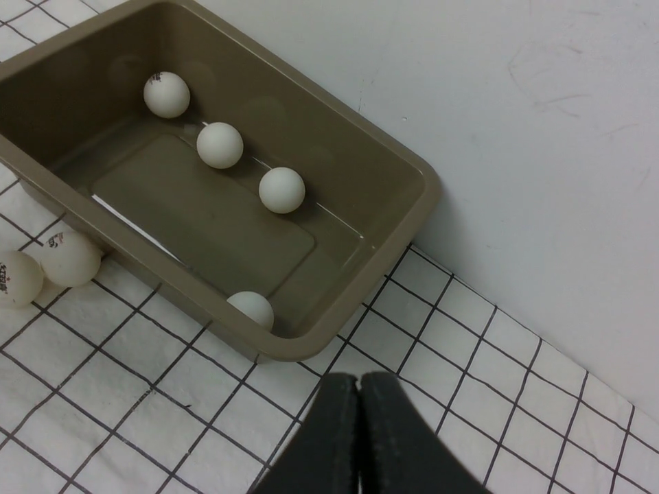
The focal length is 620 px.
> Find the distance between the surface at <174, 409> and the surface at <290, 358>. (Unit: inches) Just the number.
4.2
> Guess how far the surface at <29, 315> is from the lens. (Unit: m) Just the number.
0.440
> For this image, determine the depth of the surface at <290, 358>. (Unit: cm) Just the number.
37.7
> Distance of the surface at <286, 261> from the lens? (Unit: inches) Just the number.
20.8
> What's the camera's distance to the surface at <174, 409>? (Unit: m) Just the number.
0.430
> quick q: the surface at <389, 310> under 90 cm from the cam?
yes
